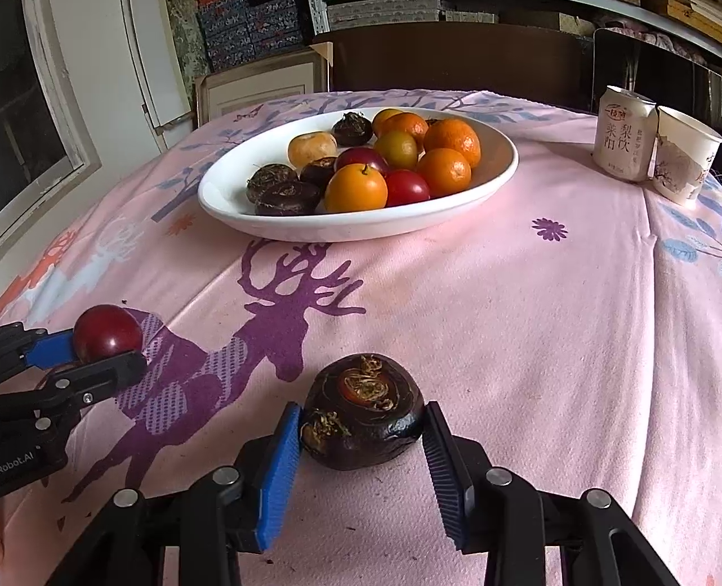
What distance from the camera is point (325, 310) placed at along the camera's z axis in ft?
0.594

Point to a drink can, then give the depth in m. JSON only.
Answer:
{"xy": [622, 135], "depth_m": 0.232}

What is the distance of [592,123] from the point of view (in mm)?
374

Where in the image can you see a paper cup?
(687, 156)

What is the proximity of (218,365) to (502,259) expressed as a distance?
16.8 centimetres

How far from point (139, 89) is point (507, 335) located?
61.82 inches

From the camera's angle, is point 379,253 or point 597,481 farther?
point 379,253

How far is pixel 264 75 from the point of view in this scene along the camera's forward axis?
1.108 m

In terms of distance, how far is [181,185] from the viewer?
0.363 m

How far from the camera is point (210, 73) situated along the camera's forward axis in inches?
48.35

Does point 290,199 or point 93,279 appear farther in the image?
point 93,279

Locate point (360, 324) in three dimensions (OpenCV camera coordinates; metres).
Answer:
(0.000, 0.015, 0.171)

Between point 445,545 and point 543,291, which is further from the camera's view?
point 543,291

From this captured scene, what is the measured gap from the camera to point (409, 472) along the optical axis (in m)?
0.115

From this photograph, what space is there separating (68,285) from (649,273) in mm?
478

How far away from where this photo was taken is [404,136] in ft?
0.817

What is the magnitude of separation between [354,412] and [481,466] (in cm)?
4.5

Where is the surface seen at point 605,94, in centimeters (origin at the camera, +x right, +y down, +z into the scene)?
(23.6, -20.3, 23.5)

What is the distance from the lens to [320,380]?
0.120 m
